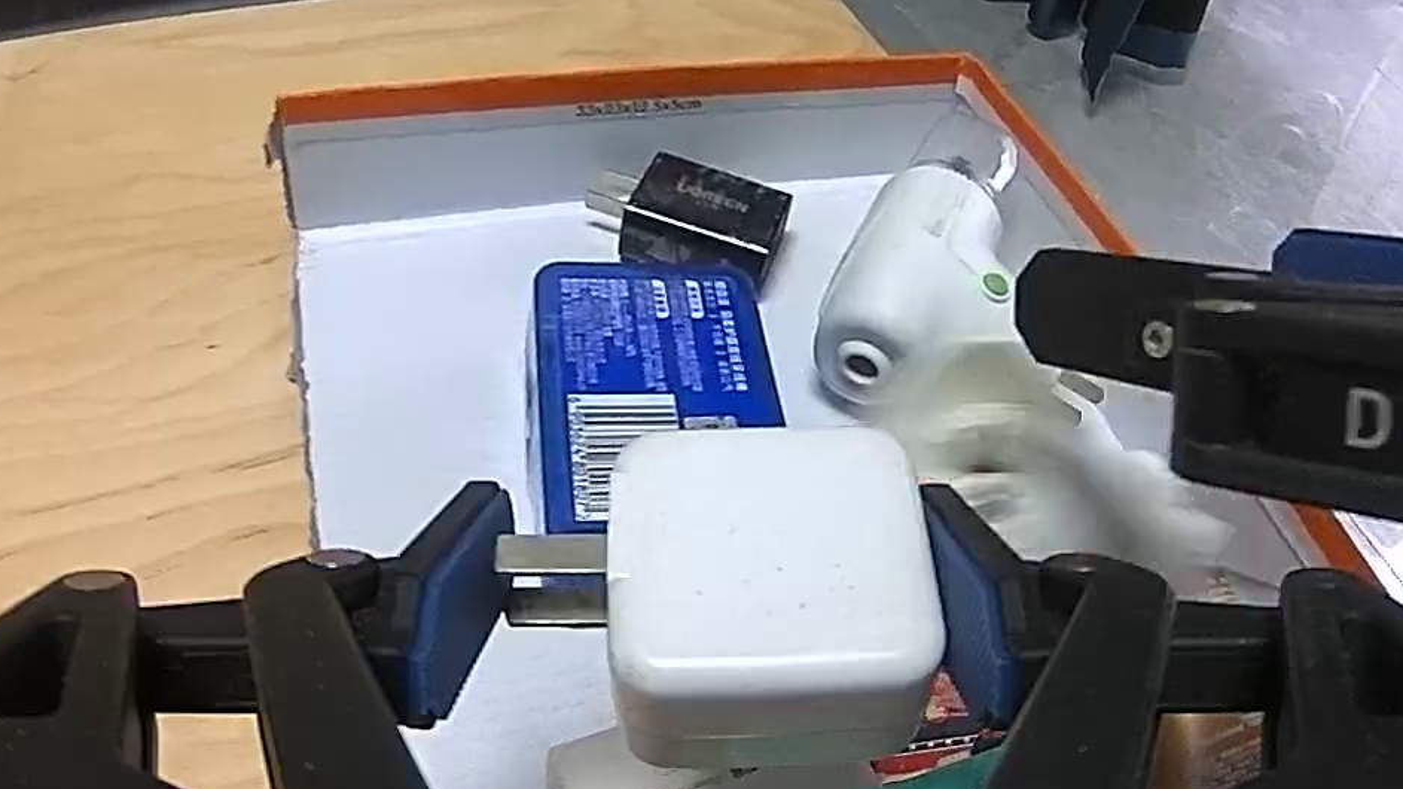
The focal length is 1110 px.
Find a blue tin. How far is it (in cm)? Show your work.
Location: (655, 377)
Endpoints: (529, 400), (776, 389)
Apparent size = sqrt((776 - 529)^2 + (400 - 389)^2) = 247 px
Actual size ≈ 5.8 cm
Distance from the camera = focal length * actual size / apparent size = 1110 * 5.8 / 247 = 26.1 cm
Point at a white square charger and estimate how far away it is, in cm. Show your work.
Location: (768, 602)
Endpoints: (607, 603), (938, 591)
Apparent size = sqrt((938 - 607)^2 + (603 - 591)^2) = 331 px
Actual size ≈ 3.8 cm
Distance from the camera = focal length * actual size / apparent size = 1110 * 3.8 / 331 = 12.7 cm
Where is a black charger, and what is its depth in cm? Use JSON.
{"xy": [707, 207], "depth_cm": 33.0}
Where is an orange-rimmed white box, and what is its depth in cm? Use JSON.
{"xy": [627, 98], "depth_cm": 33.6}
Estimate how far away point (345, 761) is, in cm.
6.8
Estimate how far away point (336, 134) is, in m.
0.311
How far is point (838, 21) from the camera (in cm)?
48.2
